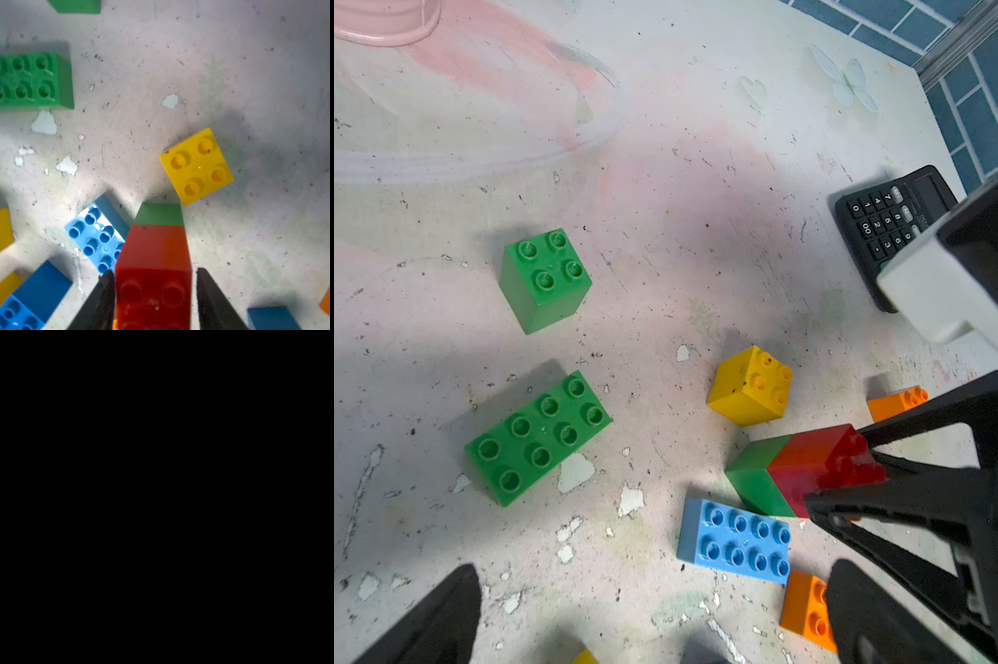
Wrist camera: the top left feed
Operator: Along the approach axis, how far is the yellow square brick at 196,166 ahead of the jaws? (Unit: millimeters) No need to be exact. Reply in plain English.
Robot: The along-axis distance from the fingertips to the yellow square brick at 196,166 works out to 33 mm.
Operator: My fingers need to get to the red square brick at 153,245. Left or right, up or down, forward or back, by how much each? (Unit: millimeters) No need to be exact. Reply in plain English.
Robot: The displacement from the fingertips to the red square brick at 153,245 in the end-effector frame is 0 mm right, 17 mm up and 4 mm forward.
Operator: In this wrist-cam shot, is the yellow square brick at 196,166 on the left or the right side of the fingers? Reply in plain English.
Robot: Compared with the jaws, the yellow square brick at 196,166 is off to the right.
